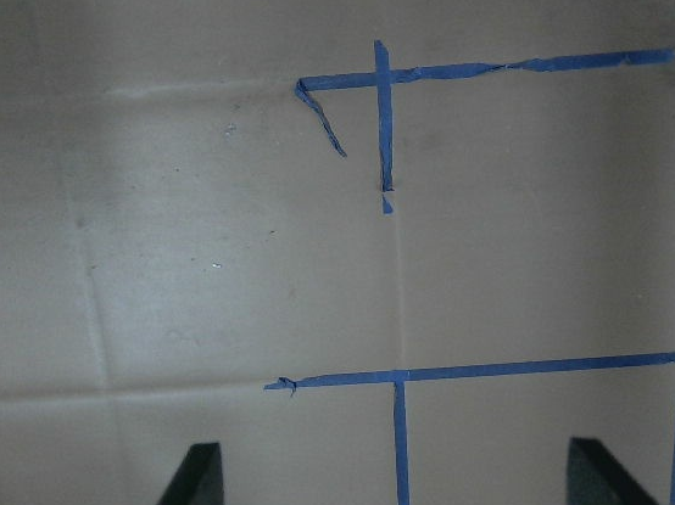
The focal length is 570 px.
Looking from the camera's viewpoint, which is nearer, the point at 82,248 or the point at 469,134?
the point at 469,134

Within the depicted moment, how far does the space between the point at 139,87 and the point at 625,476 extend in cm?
40.8

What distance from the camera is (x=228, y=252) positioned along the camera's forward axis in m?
0.455

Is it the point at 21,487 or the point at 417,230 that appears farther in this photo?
the point at 21,487

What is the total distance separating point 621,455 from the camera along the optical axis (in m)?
0.490

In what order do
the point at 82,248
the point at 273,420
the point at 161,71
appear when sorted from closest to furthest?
the point at 161,71, the point at 82,248, the point at 273,420

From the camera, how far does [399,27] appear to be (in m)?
0.411

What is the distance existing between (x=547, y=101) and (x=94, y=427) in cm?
46.0

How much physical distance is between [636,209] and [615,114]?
3.00 inches

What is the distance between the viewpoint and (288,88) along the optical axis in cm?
42.3

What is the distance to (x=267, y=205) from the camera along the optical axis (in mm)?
445

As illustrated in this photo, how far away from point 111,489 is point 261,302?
22.6 centimetres

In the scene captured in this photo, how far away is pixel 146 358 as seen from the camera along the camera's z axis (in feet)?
1.570

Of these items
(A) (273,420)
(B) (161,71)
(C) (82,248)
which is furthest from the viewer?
(A) (273,420)

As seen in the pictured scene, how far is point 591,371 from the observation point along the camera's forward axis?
0.471m

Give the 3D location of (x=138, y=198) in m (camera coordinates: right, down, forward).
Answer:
(-0.155, -0.042, 0.446)

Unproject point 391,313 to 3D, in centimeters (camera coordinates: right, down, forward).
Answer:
(4.4, 5.0, 46.3)

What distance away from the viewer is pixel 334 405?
48.5cm

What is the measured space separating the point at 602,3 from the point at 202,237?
1.135ft

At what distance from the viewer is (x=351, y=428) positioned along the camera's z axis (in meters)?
0.490

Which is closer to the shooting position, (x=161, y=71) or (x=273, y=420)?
(x=161, y=71)

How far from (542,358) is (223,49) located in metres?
0.353

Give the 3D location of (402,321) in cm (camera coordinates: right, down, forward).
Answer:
(5.4, 5.7, 46.5)
